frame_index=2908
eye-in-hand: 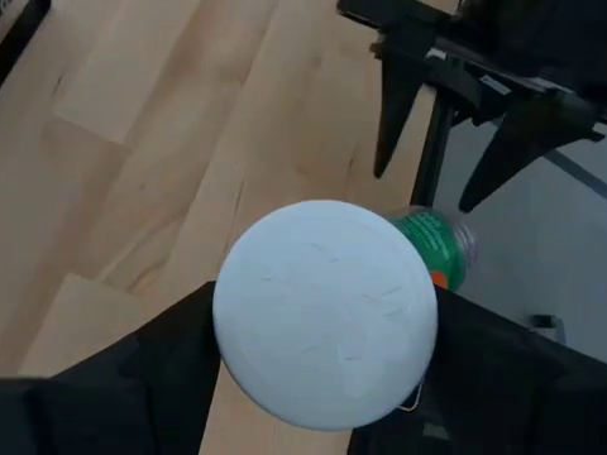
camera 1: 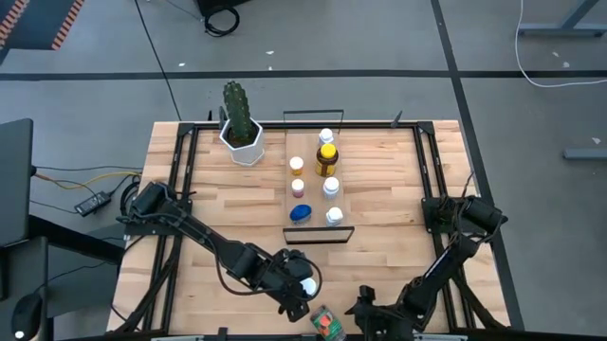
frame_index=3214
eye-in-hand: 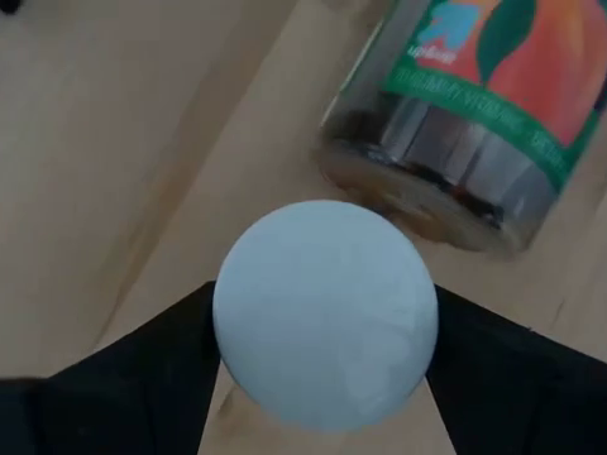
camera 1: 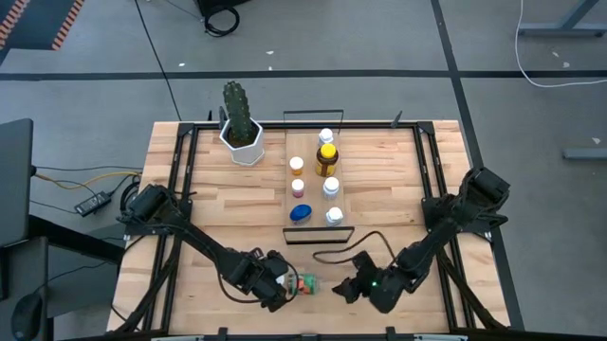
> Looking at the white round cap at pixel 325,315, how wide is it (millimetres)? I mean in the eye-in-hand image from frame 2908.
Roughly 48 millimetres.
